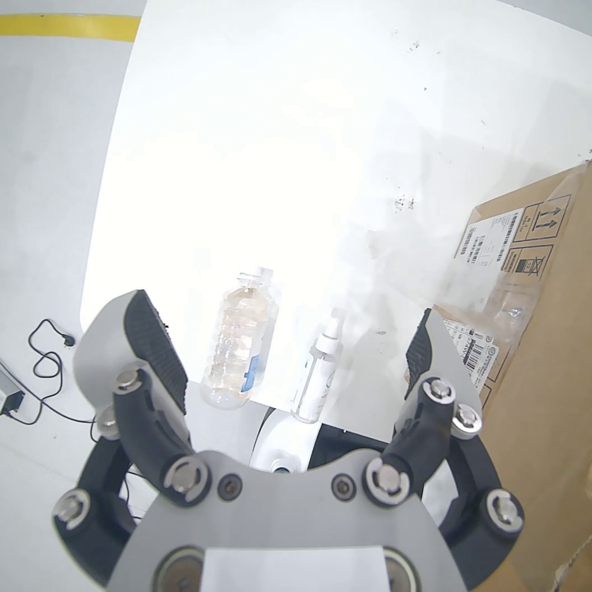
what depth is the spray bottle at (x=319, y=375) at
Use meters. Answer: 0.333 meters
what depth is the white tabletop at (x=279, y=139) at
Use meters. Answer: 0.336 meters
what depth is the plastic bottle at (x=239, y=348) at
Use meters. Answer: 0.379 meters
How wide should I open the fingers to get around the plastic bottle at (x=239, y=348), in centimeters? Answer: 6.8 centimeters
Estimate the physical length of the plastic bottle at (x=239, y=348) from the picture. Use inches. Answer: 7.1 inches
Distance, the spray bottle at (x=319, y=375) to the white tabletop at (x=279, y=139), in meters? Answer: 0.302 meters
